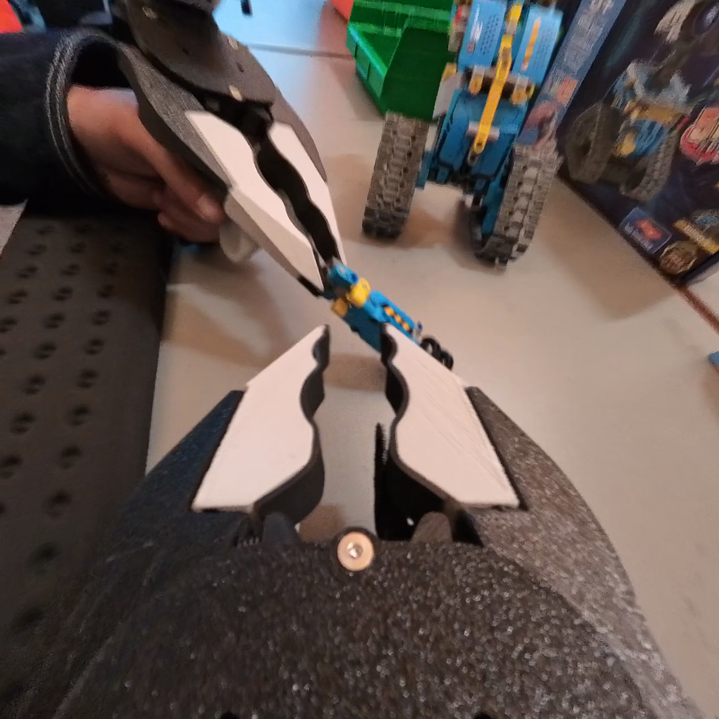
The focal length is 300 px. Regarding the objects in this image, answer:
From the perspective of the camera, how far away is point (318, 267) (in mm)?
164

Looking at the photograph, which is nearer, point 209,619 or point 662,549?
point 209,619

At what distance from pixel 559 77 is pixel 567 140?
7.6cm

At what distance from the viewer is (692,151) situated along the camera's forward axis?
294 millimetres

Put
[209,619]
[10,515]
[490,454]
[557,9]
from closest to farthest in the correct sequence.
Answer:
[209,619]
[490,454]
[10,515]
[557,9]

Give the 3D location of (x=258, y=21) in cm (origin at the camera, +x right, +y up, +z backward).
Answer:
(-19.4, 65.3, -58.2)

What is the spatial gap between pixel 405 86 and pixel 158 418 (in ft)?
1.619

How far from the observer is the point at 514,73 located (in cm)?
21.9

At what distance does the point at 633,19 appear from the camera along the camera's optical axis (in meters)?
0.310

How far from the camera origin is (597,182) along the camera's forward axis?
381 millimetres

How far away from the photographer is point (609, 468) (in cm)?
20.7

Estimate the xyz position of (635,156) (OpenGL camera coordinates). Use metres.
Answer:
(0.309, 0.227, -0.337)

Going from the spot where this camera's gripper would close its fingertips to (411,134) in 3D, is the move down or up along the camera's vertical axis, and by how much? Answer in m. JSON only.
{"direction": "up", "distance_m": 0.173}

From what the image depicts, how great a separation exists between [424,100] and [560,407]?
0.453m

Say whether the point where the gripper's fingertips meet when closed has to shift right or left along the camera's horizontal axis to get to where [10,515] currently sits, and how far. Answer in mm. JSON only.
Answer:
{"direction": "left", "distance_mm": 151}

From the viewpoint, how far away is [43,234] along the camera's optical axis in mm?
213

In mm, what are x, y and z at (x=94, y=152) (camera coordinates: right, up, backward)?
(-171, 133, -195)

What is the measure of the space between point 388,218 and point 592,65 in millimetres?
338

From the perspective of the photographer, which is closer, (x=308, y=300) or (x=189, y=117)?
(x=189, y=117)

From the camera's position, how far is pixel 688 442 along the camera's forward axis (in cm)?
22.8

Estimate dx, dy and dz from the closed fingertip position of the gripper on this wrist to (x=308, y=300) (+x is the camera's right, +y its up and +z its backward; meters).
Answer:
(-0.040, 0.033, -0.093)

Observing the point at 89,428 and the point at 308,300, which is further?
the point at 308,300

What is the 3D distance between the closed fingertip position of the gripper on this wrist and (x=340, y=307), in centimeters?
2.7

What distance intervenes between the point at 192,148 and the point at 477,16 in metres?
0.226

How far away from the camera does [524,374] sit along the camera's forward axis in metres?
0.239

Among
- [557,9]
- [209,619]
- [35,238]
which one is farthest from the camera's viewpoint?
[557,9]

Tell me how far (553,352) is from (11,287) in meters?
0.388
